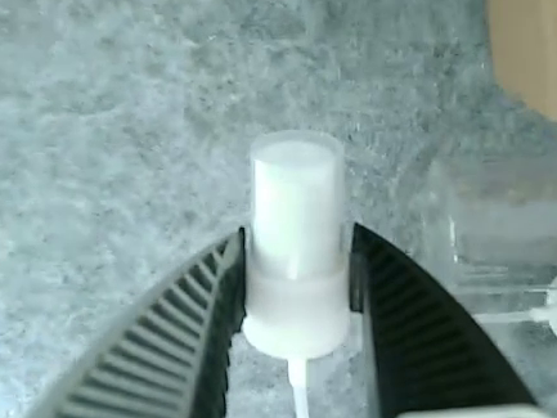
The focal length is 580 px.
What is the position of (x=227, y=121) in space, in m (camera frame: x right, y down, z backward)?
(-0.016, -0.028, -0.187)

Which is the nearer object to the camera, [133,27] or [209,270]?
[209,270]

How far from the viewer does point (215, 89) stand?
0.182 m

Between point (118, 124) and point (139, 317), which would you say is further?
point (118, 124)

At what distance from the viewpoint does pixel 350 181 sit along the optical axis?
0.632 feet

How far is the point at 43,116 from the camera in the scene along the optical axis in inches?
7.26

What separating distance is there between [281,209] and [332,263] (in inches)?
0.67

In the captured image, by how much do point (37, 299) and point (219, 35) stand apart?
118 mm

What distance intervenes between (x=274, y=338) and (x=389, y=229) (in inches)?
3.34

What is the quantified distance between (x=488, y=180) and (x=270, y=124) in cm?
7.3

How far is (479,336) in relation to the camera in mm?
96

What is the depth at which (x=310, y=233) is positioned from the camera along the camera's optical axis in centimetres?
12.1

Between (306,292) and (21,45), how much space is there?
115 millimetres

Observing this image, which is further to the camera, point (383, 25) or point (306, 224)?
point (383, 25)

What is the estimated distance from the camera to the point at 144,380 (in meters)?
0.093

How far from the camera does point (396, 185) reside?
192mm

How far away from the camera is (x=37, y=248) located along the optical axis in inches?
8.23

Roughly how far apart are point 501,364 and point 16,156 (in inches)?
6.32

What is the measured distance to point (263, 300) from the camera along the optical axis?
127mm

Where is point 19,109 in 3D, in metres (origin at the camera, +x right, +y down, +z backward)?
(-0.079, -0.030, -0.184)

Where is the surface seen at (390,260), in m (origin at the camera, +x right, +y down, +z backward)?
(0.023, 0.011, -0.121)
